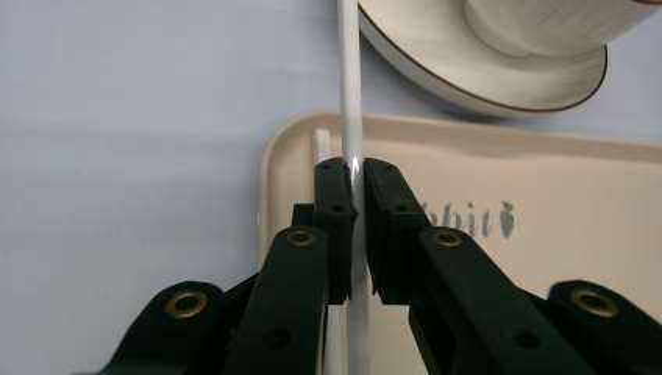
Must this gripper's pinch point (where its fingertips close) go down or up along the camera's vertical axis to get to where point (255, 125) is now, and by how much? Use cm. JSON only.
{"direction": "up", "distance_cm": 3.1}

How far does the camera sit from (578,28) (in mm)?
168

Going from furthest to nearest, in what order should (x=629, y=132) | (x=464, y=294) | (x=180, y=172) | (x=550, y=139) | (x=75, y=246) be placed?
1. (x=629, y=132)
2. (x=550, y=139)
3. (x=180, y=172)
4. (x=75, y=246)
5. (x=464, y=294)

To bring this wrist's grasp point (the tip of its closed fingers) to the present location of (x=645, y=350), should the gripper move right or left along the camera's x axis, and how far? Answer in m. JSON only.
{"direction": "right", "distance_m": 0.037}

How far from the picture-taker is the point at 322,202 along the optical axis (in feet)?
0.28

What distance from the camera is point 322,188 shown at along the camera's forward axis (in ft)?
0.30

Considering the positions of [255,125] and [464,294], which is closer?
[464,294]

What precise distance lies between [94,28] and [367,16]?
13.0cm

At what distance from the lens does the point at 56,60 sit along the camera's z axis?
148mm

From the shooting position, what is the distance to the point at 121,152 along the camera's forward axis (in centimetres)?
13.9

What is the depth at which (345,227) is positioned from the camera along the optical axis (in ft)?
0.26

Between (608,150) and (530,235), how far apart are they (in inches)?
3.55

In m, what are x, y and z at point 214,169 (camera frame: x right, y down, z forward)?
(-0.051, -0.008, 0.147)

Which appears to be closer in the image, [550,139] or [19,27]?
[19,27]

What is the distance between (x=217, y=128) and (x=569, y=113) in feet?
0.74

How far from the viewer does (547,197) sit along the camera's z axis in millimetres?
187

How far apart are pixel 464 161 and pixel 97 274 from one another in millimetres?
172

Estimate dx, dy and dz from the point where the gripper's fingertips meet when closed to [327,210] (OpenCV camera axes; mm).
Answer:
(-11, 3, -31)

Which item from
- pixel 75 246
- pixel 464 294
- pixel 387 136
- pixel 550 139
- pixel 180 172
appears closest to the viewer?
pixel 464 294

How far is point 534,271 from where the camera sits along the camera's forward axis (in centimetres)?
16.5

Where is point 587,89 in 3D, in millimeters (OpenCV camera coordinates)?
(147, -56, 193)

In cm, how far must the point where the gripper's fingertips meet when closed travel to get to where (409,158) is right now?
7.0

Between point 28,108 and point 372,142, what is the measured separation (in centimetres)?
14.8

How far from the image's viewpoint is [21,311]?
0.363 feet

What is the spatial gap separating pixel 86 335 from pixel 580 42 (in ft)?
0.84

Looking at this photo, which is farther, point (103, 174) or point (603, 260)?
point (603, 260)

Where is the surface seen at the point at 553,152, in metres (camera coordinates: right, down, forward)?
(0.131, -0.021, 0.199)
